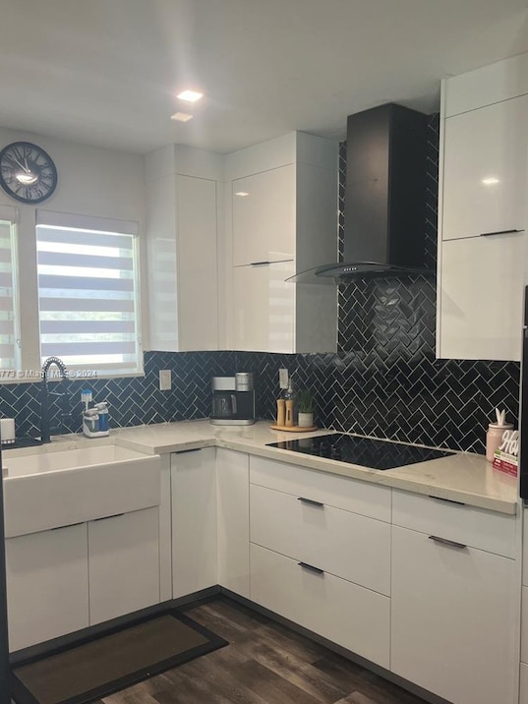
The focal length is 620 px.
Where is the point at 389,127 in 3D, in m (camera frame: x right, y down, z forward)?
(0.55, -0.99, 2.75)

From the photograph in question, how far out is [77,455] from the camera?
3233mm

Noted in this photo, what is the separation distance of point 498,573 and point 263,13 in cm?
198

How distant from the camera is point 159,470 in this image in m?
3.07

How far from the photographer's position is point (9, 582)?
2632mm

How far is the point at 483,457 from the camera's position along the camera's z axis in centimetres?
268

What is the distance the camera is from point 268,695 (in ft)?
7.98

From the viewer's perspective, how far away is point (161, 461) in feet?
10.2

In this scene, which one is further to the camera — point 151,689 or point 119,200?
point 119,200

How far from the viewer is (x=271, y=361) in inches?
153

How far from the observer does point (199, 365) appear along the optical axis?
398 cm

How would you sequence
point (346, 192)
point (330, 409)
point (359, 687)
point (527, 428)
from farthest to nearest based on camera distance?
point (330, 409) → point (346, 192) → point (359, 687) → point (527, 428)

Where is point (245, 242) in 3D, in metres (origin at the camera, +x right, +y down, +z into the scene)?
(-0.10, -0.62, 3.55)

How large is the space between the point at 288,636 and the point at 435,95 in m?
2.54

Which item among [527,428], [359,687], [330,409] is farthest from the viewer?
[330,409]

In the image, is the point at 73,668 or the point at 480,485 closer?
the point at 480,485

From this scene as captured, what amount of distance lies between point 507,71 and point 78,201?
2236 millimetres

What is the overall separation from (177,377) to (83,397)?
2.15ft

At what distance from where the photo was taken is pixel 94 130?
126 inches

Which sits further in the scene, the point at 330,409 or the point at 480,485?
the point at 330,409

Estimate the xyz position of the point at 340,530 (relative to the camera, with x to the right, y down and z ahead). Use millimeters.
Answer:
(328, 764, 2623)

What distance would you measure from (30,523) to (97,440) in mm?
720

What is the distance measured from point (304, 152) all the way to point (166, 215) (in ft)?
2.80
